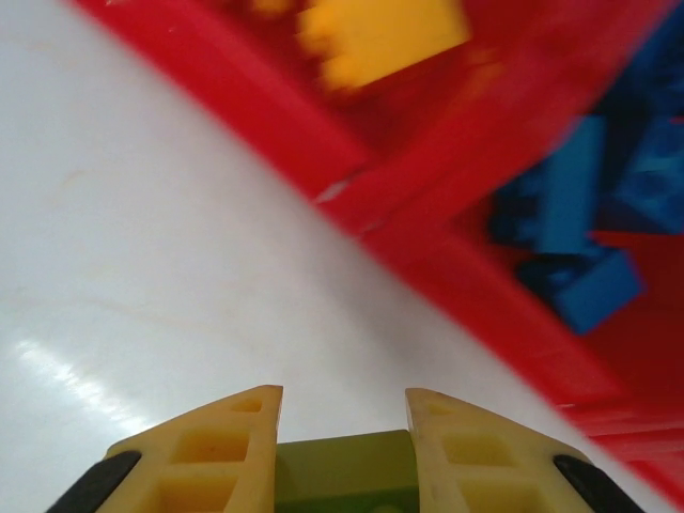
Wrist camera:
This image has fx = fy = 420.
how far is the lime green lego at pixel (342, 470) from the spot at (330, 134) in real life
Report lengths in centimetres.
roughly 8.4 cm
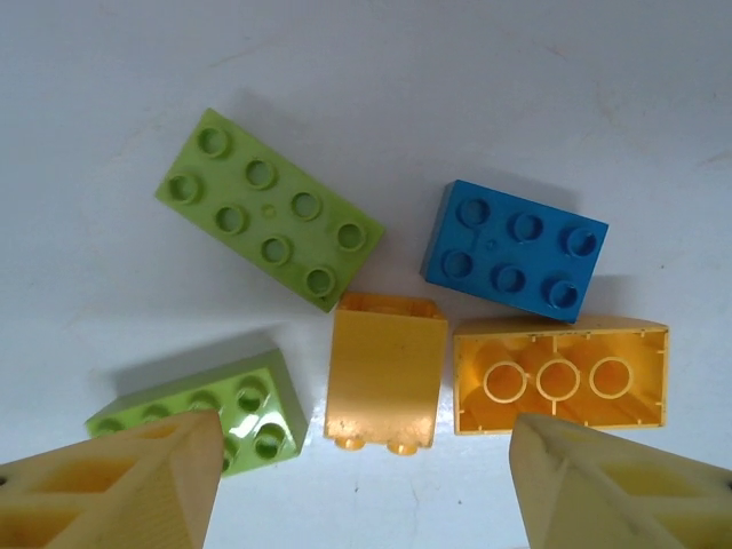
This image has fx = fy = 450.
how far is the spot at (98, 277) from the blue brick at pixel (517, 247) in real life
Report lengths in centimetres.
roughly 14.1 cm
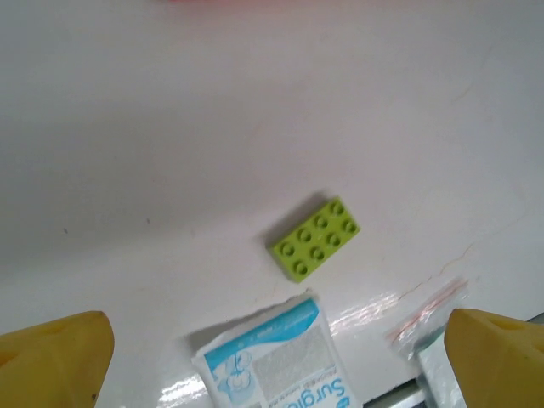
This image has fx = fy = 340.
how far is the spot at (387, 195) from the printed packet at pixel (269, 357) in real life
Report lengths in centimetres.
roughly 15.9 cm
